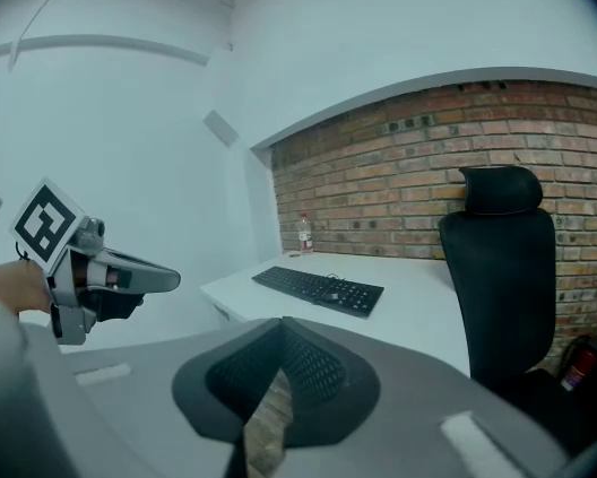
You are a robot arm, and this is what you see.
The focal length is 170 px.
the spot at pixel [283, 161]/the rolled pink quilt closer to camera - rolled pink quilt not found
the keyboard camera range - 0.478 m
